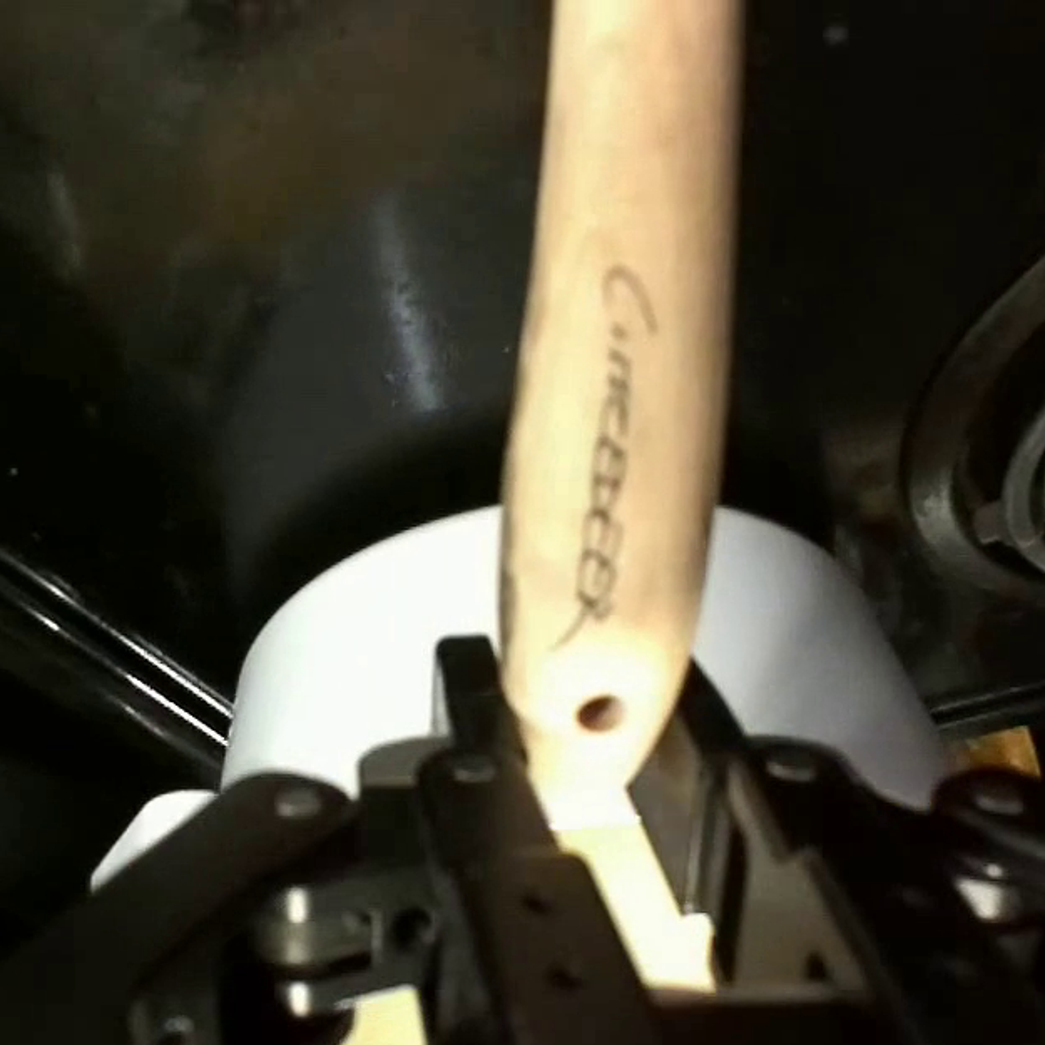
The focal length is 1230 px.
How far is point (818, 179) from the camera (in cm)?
28.4
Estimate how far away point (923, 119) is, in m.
0.271
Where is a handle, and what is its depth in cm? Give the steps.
Pixel: (619, 412)
Endpoints: (517, 399), (723, 421)
Size in pixels = √((723 − 517)² + (421 − 399)²) = 207 px
Physical size ≈ 2.4 cm
Depth = focal length × physical size / size in pixels = 1230 × 2.4 / 207 = 14.3 cm
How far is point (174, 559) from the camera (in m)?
0.395
